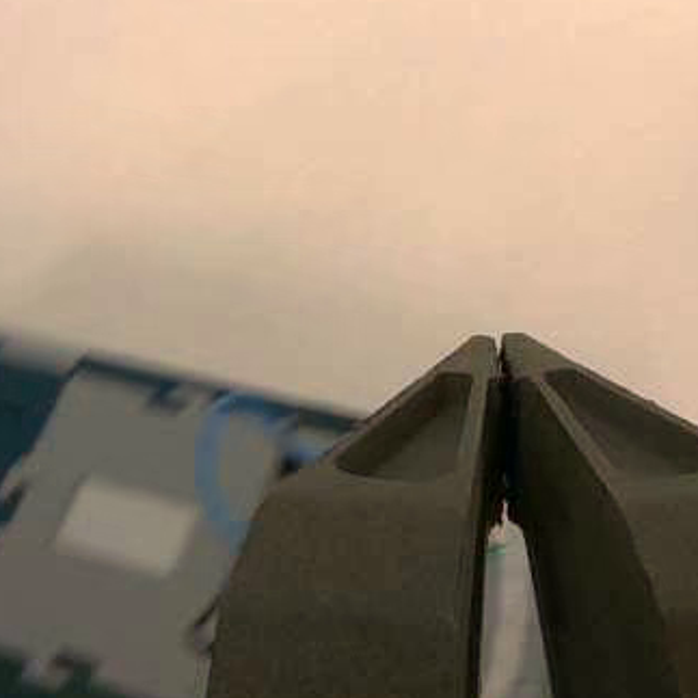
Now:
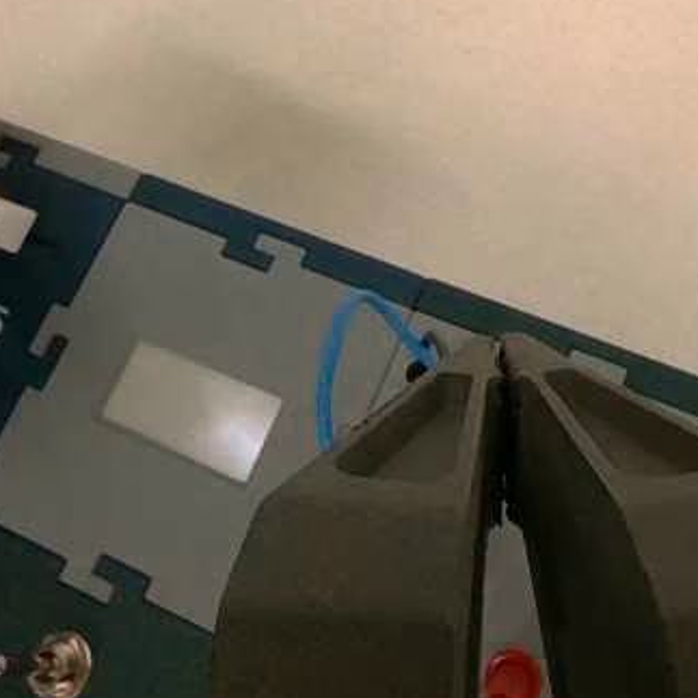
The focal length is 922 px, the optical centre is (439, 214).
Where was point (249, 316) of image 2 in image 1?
[169, 448]
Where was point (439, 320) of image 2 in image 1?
[315, 433]
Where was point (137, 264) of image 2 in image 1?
[80, 420]
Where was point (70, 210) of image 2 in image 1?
[27, 385]
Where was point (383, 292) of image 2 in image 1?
[271, 417]
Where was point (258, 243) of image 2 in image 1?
[174, 391]
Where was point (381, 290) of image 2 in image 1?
[270, 415]
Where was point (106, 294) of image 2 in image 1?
[57, 446]
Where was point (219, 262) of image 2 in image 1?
[145, 410]
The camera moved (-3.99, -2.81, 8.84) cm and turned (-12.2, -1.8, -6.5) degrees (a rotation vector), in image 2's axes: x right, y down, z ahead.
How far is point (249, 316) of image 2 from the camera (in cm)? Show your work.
In image 1: (169, 448)
Lens distortion: small
Corrected for the turn = (169, 448) rotated by (12.2, 1.8, 6.5) degrees = (194, 217)
Shift in y = 217 - 316 = -99 px
Pixels from centre = 217 - 214 = 3 px
Depth = (focal length * move down - pixels from centre * move ahead) / shift = (922 * (-2.81) - 3 * 8.84) / (-99) = (-2590.82 - 26.52) / (-99) = -2617.34 / (-99) = 26.4 cm
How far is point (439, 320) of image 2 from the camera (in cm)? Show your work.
In image 1: (315, 433)
Lens distortion: small
Corrected for the turn = (315, 433) rotated by (12.2, 1.8, 6.5) degrees = (335, 219)
Shift in x = 335 - 439 = -104 px
Pixels from centre = 335 - 439 = -104 px
Depth = (focal length * move right - pixels from centre * move ahead) / shift = (922 * (-3.99) - (-104) * 8.84) / (-104) = (-3678.78 - (-919.36)) / (-104) = -2759.42 / (-104) = 26.5 cm
